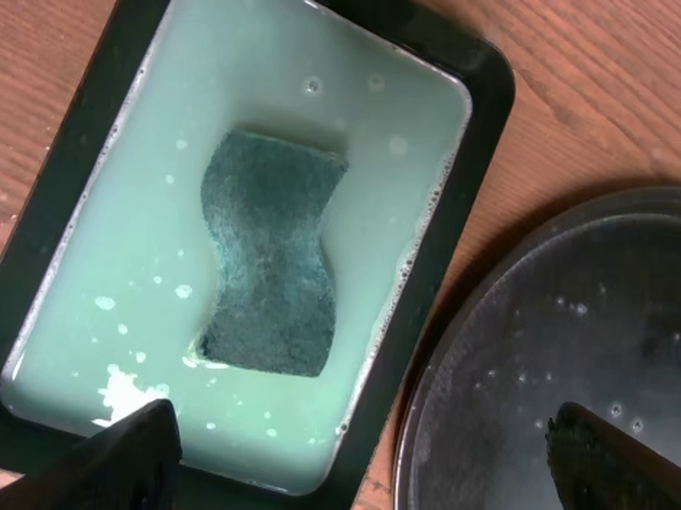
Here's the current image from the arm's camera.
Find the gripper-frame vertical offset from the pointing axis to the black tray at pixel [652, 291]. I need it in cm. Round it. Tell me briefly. Go 8 cm down.
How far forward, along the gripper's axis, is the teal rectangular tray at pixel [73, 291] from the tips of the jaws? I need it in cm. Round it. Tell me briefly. Roughly 13 cm ahead of the tips.
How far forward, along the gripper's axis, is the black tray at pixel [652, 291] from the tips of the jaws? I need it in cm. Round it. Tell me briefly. Roughly 20 cm ahead of the tips.
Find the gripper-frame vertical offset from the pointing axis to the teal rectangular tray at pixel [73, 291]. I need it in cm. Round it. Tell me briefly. The gripper should go 4 cm down.
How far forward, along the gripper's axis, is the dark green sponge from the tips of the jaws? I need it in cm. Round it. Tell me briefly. Roughly 14 cm ahead of the tips.
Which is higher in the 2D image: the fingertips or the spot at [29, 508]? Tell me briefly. In the 2D image, the fingertips appear higher than the spot at [29, 508].
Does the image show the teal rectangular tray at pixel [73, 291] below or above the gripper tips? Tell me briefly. In the image, the teal rectangular tray at pixel [73, 291] is above the gripper tips.
